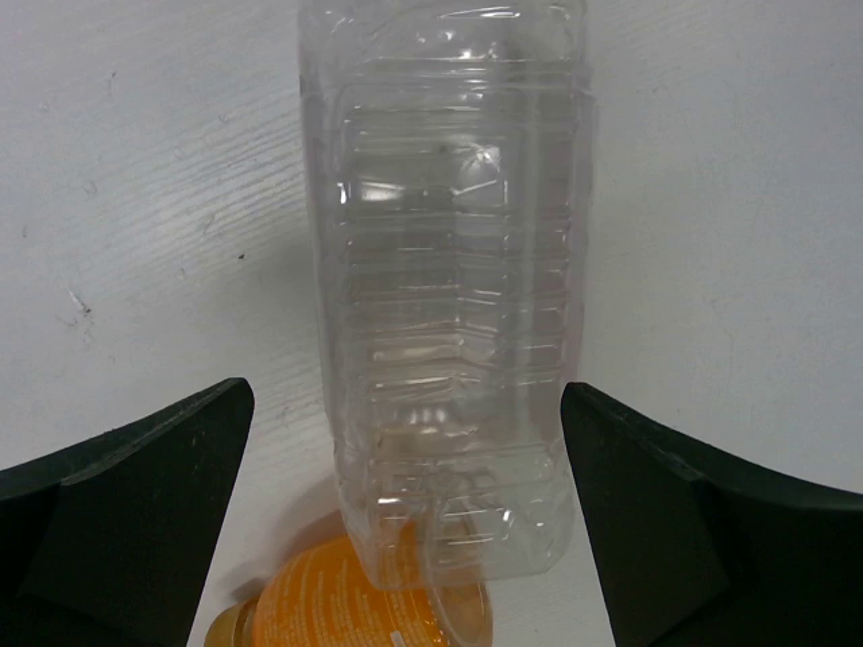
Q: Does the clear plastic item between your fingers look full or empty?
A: It looks empty.
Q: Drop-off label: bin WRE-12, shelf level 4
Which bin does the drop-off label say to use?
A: The label says to use bin WRE-12.
Q: Quick one: depth of the point located at (339, 608)? Reply in plain English.
A: Close to 18.8 cm.
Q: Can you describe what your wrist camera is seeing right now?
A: I'm looking at a clear plastic bottle or container between the two dark fingers of my gripper. Below it, partly behind it, is an orange bottle-like item with small printed text. Both are over a pale, scuffed surface.
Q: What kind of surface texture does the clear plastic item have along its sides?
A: Horizontal moulded ridges.
